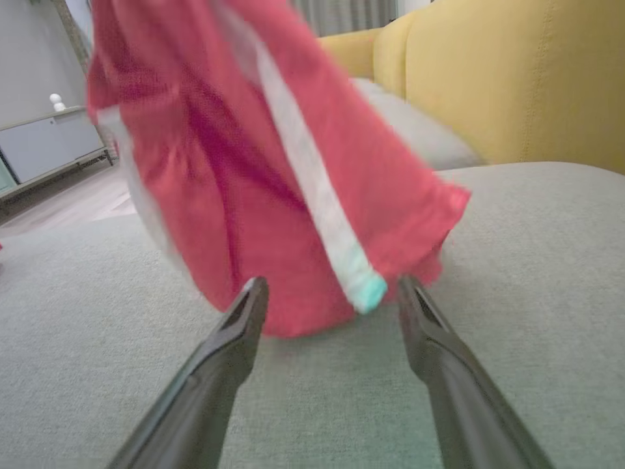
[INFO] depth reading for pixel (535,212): 12.1 inches
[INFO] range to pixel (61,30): 118.6 inches
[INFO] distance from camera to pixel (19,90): 100.0 inches
